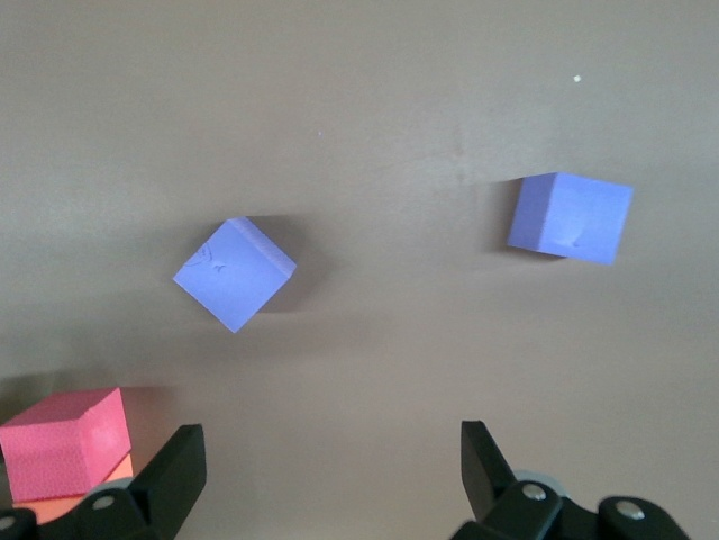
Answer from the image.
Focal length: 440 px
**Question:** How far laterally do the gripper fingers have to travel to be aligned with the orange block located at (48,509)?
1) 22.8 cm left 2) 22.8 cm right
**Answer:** 1)

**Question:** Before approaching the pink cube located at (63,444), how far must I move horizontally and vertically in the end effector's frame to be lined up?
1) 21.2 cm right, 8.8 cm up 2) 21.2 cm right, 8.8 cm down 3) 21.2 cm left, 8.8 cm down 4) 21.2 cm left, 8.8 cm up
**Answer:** 3)

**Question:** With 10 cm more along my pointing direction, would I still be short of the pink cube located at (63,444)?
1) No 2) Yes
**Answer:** 2)

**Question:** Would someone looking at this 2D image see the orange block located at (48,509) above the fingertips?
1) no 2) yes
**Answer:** 1)

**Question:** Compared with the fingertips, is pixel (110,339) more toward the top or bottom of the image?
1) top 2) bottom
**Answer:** 1)

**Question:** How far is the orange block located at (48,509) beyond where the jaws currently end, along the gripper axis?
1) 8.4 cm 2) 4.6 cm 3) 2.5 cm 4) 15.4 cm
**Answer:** 4)

